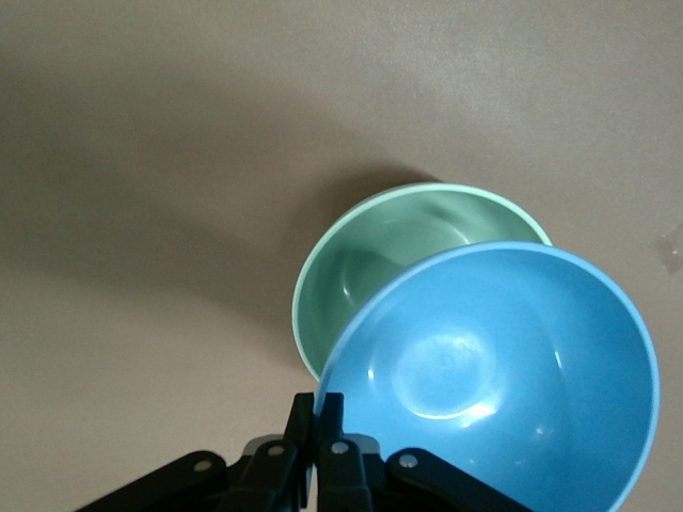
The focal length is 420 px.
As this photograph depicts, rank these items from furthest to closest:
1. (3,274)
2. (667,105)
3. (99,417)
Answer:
(99,417), (3,274), (667,105)

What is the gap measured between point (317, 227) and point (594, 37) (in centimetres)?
17.6

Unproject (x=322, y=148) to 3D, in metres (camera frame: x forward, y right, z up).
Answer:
(0.227, -0.012, 0.061)

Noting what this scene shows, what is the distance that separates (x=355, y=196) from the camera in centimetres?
23.9

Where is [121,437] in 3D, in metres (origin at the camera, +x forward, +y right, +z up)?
(0.305, -0.167, -0.132)

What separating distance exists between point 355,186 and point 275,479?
0.550 ft

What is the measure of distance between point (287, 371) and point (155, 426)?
0.110 m

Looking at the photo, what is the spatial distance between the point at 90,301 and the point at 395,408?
202 millimetres

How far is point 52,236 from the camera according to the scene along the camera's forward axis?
0.240m

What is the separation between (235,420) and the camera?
30.3 cm

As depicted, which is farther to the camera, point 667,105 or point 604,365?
point 667,105

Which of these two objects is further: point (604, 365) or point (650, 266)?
point (650, 266)

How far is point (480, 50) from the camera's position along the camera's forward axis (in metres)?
0.211

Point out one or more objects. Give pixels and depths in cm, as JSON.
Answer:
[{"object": "green bowl", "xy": [374, 257], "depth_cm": 23.8}, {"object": "blue bowl", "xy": [492, 372], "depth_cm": 18.2}]

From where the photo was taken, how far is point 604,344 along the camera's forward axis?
0.510 ft

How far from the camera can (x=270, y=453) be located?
11.5 cm

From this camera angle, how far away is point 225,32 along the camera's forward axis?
20.2 cm

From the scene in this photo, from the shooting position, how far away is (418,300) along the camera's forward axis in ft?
0.570
